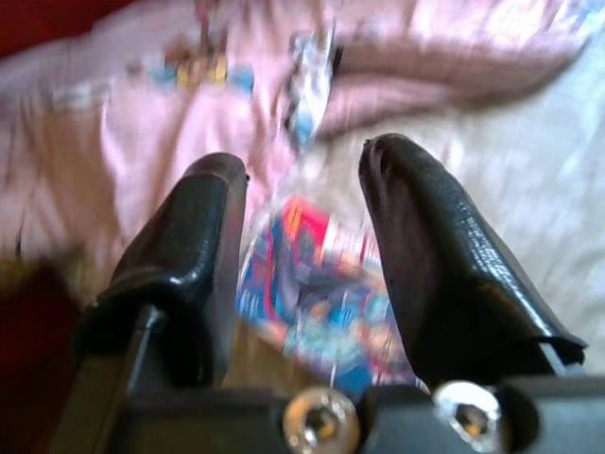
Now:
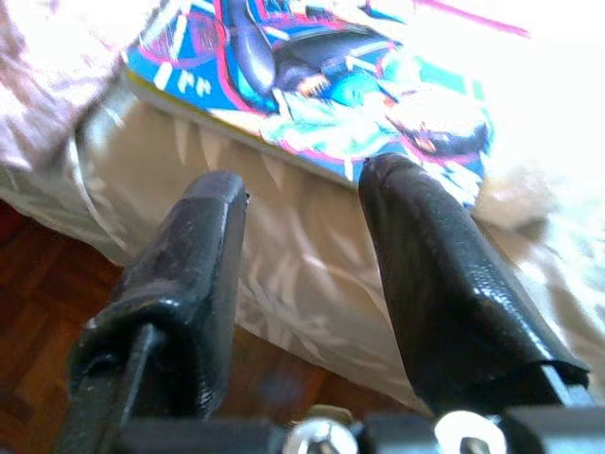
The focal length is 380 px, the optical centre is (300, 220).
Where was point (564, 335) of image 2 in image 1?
out of view
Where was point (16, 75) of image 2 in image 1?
hidden
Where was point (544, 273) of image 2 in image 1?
out of view
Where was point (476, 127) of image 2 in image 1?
hidden
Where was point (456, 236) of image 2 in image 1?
on the gripper
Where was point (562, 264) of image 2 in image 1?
out of view
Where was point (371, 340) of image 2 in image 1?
out of view
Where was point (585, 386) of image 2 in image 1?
on the gripper
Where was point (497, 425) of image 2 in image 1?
on the gripper
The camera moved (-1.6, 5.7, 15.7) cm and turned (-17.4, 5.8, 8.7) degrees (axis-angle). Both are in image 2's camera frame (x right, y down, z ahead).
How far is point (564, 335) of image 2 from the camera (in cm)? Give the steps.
Same point in image 1: out of view, so can't triangulate
Estimated depth: about 18.3 cm
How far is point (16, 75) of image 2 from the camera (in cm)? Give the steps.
Same point in image 1: hidden, so can't triangulate
Estimated depth: about 22.2 cm
